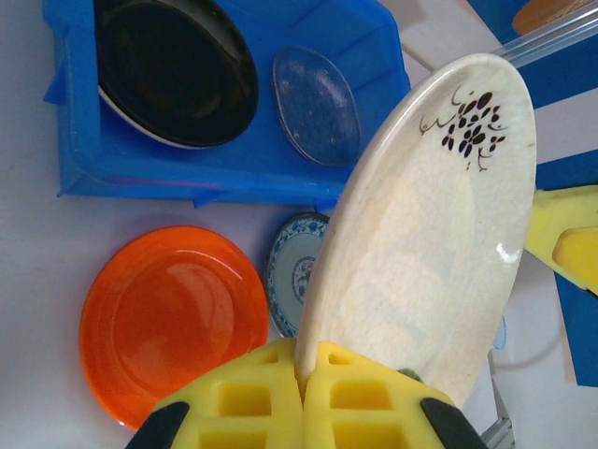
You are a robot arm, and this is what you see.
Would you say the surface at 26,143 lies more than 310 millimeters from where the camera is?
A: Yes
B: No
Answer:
B
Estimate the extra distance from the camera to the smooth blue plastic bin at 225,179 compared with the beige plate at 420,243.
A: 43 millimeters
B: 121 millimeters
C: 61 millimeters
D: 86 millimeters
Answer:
D
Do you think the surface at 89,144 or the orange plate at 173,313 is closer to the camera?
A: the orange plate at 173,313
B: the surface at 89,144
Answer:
B
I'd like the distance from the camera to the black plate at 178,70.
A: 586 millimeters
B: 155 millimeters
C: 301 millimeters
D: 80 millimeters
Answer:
C
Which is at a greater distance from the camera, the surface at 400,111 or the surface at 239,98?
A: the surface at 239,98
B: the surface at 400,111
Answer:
A
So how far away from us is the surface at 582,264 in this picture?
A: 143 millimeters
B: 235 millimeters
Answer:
A
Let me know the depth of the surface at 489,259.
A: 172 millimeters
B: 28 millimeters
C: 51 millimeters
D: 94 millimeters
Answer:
A
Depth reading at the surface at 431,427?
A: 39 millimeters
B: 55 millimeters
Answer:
B
